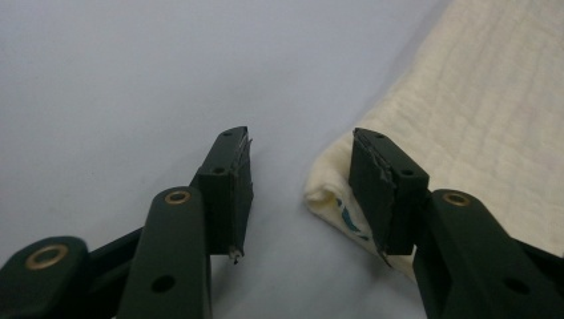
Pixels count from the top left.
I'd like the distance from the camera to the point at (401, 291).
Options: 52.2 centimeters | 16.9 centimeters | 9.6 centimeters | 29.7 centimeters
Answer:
9.6 centimeters
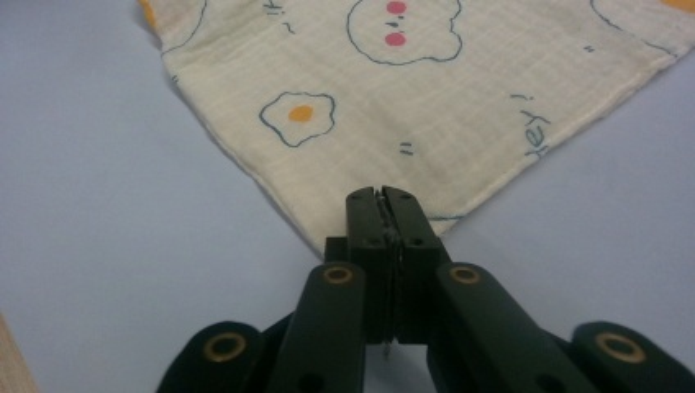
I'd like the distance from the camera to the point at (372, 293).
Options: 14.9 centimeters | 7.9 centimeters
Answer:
7.9 centimeters
